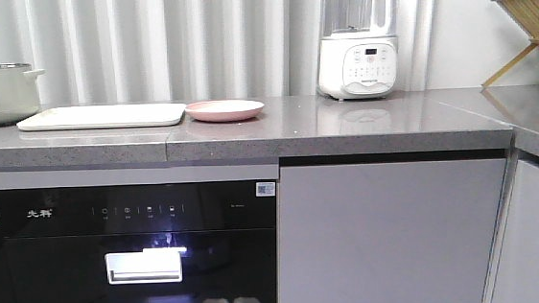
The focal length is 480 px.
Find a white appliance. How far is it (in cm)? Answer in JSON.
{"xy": [359, 43], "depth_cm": 127.6}
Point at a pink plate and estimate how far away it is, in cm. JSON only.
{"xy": [195, 109], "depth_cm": 120.3}
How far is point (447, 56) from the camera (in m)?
1.481
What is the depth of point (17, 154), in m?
0.940
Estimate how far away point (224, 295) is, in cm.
108.0
